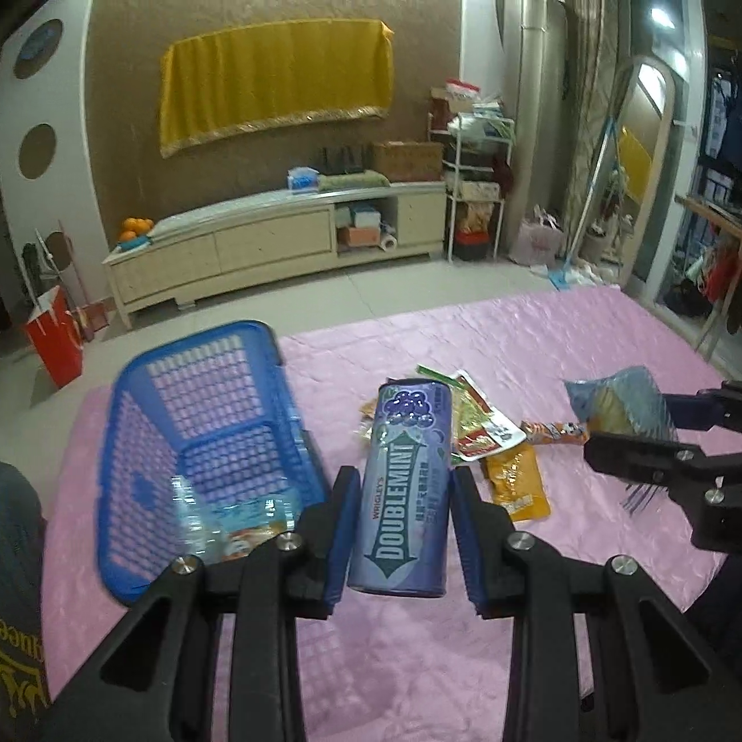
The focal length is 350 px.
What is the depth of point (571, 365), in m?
0.50
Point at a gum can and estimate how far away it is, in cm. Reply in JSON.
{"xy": [404, 491], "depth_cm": 10.4}
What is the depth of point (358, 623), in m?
0.24
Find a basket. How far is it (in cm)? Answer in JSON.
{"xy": [197, 434], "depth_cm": 36.9}
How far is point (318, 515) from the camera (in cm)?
9.0
